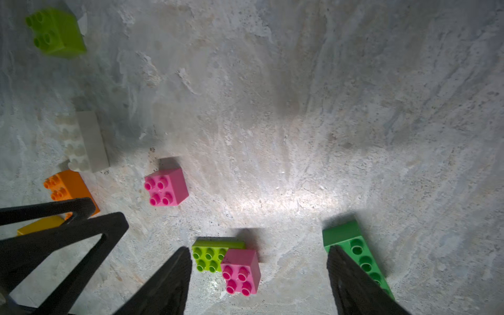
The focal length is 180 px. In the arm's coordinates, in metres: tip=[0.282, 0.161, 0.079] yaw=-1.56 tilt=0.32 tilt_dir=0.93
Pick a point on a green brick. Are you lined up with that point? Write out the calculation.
Green brick: at (209, 251)
Where the gripper would land: (278, 190)
Error right in the image ≈ -0.074 m
Error up in the image ≈ -0.074 m
Image right, in the arm's axes = (cos(yaw), sin(yaw)) = (cos(-1.56), sin(-1.56)) = (0.011, -1.000)
Image up, in the arm's axes = (-sin(yaw), cos(yaw)) = (1.000, 0.011)
Move = error right · image right + error up · image up = -0.074 · (0.011, -1.000) + (-0.074) · (1.000, 0.011) = (-0.075, 0.073) m
Goal = tip + move = (0.282, 0.161) + (-0.075, 0.073) = (0.207, 0.234) m
Distance to move = √((-0.075)² + 0.073²) = 0.105 m
Lined up (within 0.02 m)? 0.105 ≥ 0.02, so no
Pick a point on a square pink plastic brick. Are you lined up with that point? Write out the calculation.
Square pink plastic brick: at (165, 186)
Where the gripper would land: (278, 190)
Error right in the image ≈ -0.110 m
Error up in the image ≈ -0.001 m
Image right, in the arm's axes = (cos(yaw), sin(yaw)) = (cos(-1.56), sin(-1.56)) = (0.011, -1.000)
Image up, in the arm's axes = (-sin(yaw), cos(yaw)) = (1.000, 0.011)
Move = error right · image right + error up · image up = -0.110 · (0.011, -1.000) + (-0.001) · (1.000, 0.011) = (-0.002, 0.110) m
Goal = tip + move = (0.282, 0.161) + (-0.002, 0.110) = (0.280, 0.271) m
Distance to move = √((-0.002)² + 0.110²) = 0.110 m
Lined up (within 0.02 m)? 0.110 ≥ 0.02, so no
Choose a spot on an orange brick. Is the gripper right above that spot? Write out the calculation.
Orange brick: at (65, 184)
Where the gripper would land: (278, 190)
Error right in the image ≈ -0.262 m
Error up in the image ≈ -0.018 m (measured in the arm's xy plane; from this camera angle, the point appears above the landing spot)
Image right, in the arm's axes = (cos(yaw), sin(yaw)) = (cos(-1.56), sin(-1.56)) = (0.011, -1.000)
Image up, in the arm's axes = (-sin(yaw), cos(yaw)) = (1.000, 0.011)
Move = error right · image right + error up · image up = -0.262 · (0.011, -1.000) + (-0.018) · (1.000, 0.011) = (-0.021, 0.262) m
Goal = tip + move = (0.282, 0.161) + (-0.021, 0.262) = (0.261, 0.423) m
Distance to move = √((-0.021)² + 0.262²) = 0.263 m
Lined up (within 0.02 m)? 0.263 ≥ 0.02, so no
